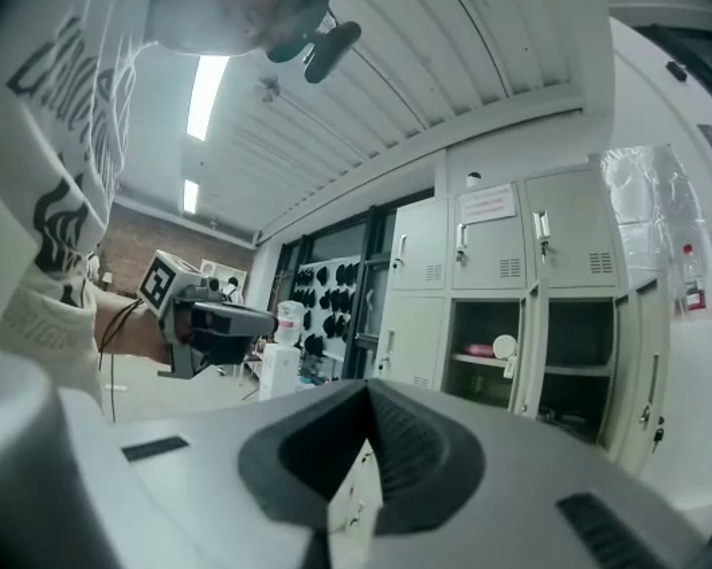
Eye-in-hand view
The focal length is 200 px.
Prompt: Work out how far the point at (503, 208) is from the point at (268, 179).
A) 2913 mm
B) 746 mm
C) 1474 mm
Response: A

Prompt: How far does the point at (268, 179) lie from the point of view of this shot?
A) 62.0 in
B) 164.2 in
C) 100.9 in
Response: C

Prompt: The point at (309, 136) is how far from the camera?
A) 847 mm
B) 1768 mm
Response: B

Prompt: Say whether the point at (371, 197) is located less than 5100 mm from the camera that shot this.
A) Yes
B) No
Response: A

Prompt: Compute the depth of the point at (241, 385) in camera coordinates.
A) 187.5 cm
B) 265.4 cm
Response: B

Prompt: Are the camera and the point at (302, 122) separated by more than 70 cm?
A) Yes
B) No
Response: A

